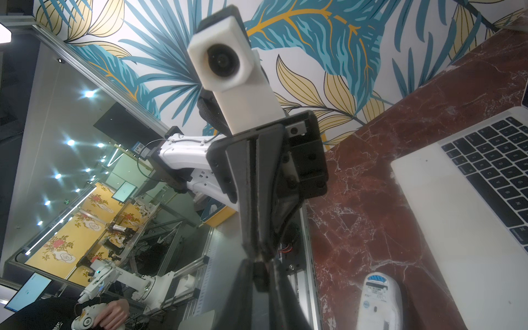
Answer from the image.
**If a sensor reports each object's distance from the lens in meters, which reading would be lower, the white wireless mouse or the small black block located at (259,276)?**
the small black block

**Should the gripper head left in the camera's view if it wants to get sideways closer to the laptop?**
no

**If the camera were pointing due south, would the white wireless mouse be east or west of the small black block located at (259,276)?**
west

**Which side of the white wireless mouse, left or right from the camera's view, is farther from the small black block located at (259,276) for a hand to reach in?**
right

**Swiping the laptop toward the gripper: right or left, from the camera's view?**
left

